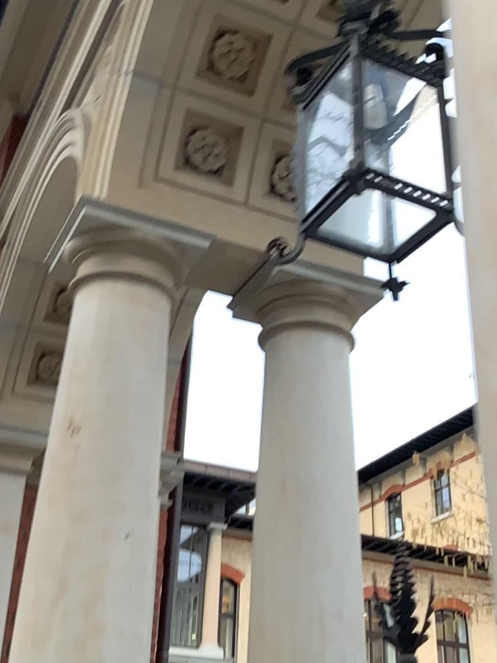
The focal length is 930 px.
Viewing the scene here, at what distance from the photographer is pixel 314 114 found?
8.78 feet

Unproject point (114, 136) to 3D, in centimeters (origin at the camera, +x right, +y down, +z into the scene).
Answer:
(-49, -71, 336)

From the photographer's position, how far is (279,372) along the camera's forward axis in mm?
3319

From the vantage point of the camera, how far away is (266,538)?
3.08 m

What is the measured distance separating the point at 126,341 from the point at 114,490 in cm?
49

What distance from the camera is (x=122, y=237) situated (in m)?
3.23

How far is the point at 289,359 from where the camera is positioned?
3324 millimetres

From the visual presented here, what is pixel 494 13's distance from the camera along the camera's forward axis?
112 cm

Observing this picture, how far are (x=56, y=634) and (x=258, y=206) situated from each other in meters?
1.66

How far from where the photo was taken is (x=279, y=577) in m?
2.98

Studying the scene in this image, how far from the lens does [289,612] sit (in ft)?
9.61

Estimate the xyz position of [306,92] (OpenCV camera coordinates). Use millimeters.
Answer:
(170, -707, 2713)

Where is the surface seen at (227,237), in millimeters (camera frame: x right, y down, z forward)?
(-77, -346, 3385)

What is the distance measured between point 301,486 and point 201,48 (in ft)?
5.36

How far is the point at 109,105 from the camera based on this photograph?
11.2 ft
